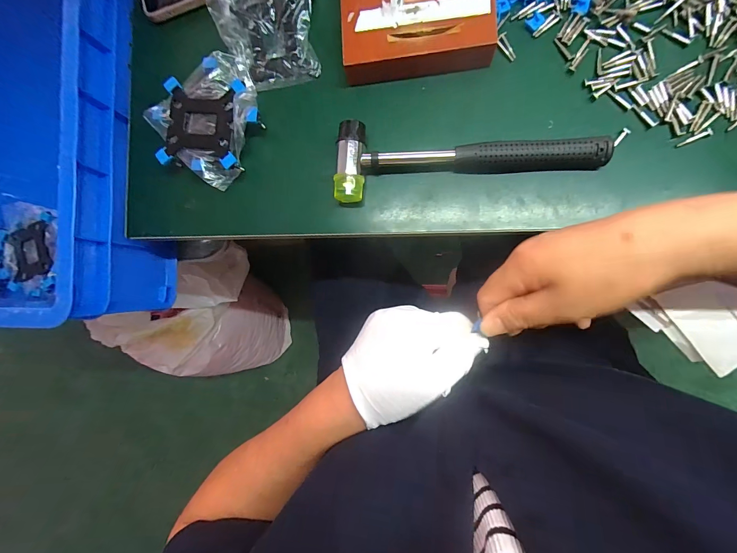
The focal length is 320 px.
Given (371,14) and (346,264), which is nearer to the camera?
(371,14)

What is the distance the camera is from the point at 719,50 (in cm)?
27.6

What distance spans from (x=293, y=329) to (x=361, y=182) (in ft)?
3.018

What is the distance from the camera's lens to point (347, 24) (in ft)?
0.989

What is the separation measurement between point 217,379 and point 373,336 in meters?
1.067

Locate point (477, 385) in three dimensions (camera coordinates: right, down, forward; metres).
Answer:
(0.080, 0.079, 0.234)

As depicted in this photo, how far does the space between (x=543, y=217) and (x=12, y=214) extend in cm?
71.6

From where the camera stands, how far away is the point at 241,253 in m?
0.738

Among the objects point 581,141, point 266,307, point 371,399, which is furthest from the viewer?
point 266,307

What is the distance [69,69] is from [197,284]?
45.2cm

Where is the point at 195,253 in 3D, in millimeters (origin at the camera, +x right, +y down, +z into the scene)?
(-246, -33, 457)

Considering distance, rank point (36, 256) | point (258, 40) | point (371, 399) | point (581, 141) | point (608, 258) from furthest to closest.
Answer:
1. point (36, 256)
2. point (258, 40)
3. point (581, 141)
4. point (371, 399)
5. point (608, 258)

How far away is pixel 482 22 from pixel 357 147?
0.151 meters

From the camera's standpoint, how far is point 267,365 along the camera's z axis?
1.103 meters

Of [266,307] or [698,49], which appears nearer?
[698,49]

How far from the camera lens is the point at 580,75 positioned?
11.56 inches

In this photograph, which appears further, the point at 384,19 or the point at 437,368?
the point at 384,19

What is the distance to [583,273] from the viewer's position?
19.4 cm

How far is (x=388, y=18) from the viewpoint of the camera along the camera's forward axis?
296mm

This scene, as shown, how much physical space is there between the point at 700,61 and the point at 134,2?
1.964 feet

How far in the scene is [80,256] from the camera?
323 millimetres

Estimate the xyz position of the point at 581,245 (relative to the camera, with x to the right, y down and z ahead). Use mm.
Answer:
(132, -19, 199)

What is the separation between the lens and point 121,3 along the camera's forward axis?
37.0cm
